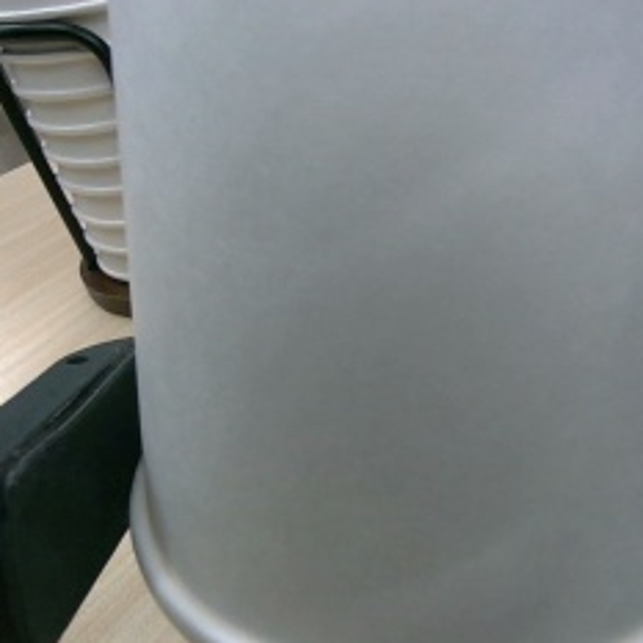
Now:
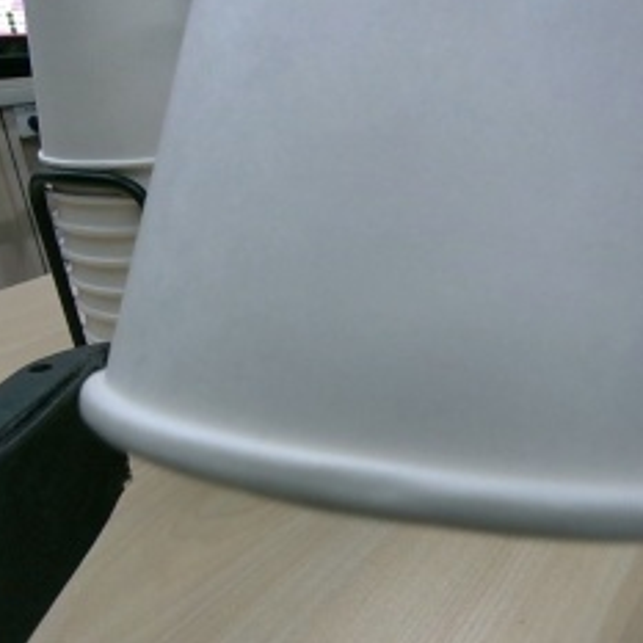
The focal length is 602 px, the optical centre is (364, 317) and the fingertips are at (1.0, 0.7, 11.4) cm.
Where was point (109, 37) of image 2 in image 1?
out of view
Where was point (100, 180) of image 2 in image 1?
[51, 33]
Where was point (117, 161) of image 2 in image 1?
[63, 6]
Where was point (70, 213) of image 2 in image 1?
[27, 78]
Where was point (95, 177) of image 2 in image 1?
[43, 30]
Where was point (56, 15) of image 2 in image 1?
out of view
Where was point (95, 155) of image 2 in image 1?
[38, 2]
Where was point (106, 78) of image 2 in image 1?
out of view
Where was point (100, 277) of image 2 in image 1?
[74, 148]
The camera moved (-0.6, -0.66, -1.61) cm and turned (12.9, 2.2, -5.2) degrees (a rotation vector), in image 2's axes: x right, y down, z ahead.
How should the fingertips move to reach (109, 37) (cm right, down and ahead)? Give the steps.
In image 1: out of view, so can't triangulate
Estimated depth ≈ 23.1 cm
Right of the camera ≈ -9.9 cm
Down from the camera ≈ -10.9 cm
From the fingertips = (right, down, depth) − fingertips = (-9.9, -10.9, 23.1) − (1.0, 0.7, 11.4) = (-10.9, -11.6, 11.7) cm
Between the fingers? no
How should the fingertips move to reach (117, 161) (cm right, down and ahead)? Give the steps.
In image 1: (63, 6)
Lens distortion: small
Without the rotation = (63, 6) rotated by (-12.9, -2.2, 5.2) degrees = (83, 134)
Shift in x = 83 − 117 = -34 px
Pixels from centre = 83 − 364 = -281 px
Depth = (focal length × move right − pixels from centre × move ahead) / shift = (602 × (-0.6) − (-281) × (-1.61)) / (-34) = (-361.2 − 452.41) / (-34) = -813.61 / (-34) = 23.9 cm
Right of the camera = (x − centre x) × depth / focal length = (117 − 364) × 23.9 / 602 = -9.8 cm
Down from the camera = (y − centre y) × depth / focal length = (161 − 317) × 23.9 / 602 = -6.2 cm
From the fingertips = (right, down, depth) − fingertips = (-9.8, -6.2, 23.9) − (1.0, 0.7, 11.4) = (-10.8, -6.9, 12.5) cm
Between the fingers? no
